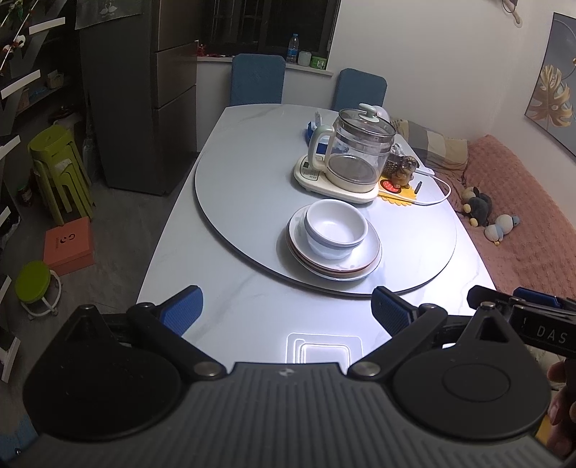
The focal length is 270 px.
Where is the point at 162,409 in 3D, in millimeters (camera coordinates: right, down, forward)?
(-26, 39, 42)

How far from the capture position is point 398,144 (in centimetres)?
105.3

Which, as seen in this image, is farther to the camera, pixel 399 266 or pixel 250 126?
pixel 250 126

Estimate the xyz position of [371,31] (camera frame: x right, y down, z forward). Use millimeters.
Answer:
(581, -1335, 1445)

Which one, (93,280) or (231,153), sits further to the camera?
(93,280)

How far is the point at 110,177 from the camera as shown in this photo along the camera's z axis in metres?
1.666

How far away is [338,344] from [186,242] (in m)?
0.371

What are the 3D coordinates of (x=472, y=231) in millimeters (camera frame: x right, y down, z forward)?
(1126, 41, 1363)

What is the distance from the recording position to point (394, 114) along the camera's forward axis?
1.853m

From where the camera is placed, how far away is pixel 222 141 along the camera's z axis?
2.862 feet

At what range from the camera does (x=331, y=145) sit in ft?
2.120

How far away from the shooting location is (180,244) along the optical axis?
0.547 m

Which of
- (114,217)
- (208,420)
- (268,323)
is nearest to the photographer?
(208,420)

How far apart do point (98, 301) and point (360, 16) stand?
7.787 ft

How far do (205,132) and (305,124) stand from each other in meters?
1.224

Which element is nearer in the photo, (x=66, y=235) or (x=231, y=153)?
(x=231, y=153)

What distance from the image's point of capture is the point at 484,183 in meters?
1.639

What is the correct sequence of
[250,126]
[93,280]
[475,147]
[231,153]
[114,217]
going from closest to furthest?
1. [231,153]
2. [250,126]
3. [93,280]
4. [114,217]
5. [475,147]

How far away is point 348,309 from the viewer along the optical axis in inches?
19.36

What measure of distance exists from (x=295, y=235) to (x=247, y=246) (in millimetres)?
102

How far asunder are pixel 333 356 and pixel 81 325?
420 millimetres

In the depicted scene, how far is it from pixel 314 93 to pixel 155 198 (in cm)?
136.6

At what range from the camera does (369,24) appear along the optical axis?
1.417m
